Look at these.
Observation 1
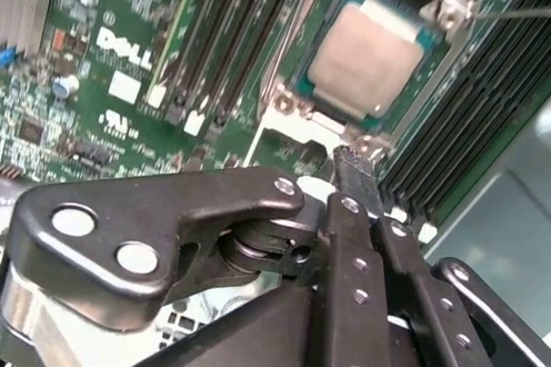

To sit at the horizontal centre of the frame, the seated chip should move left.
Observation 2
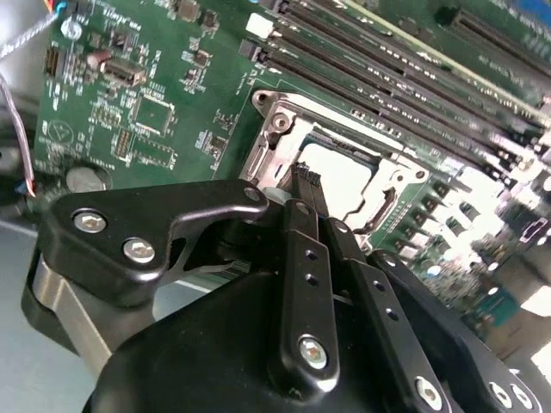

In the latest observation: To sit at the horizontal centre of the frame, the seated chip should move right.
